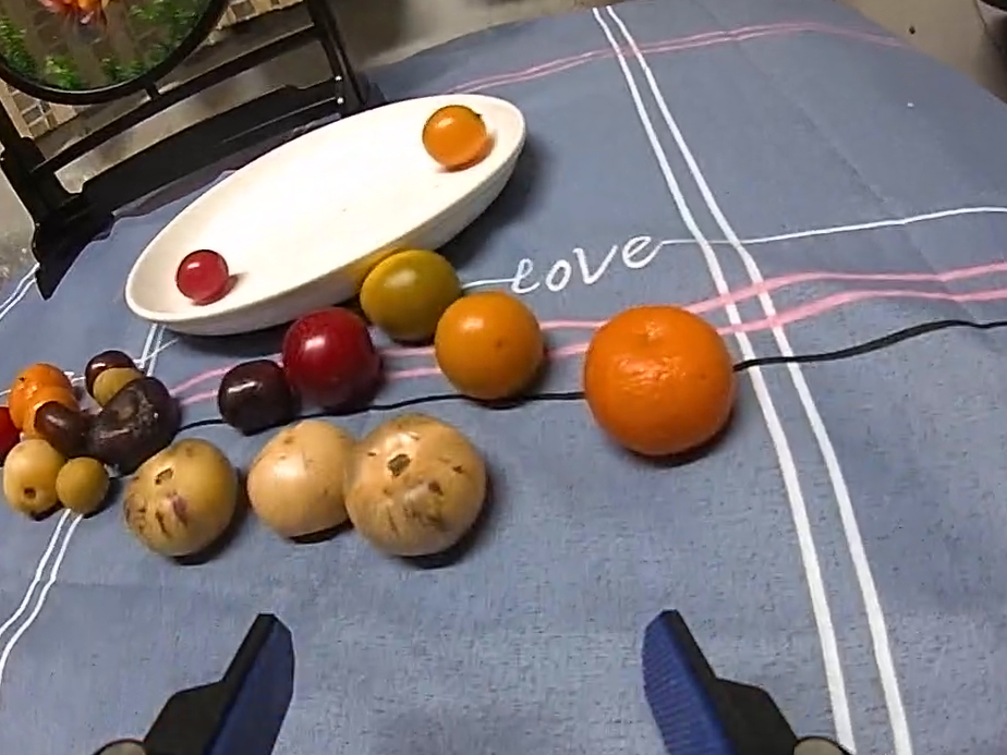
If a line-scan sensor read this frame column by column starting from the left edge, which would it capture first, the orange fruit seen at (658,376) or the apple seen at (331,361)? the apple
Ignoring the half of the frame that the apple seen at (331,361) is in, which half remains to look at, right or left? right
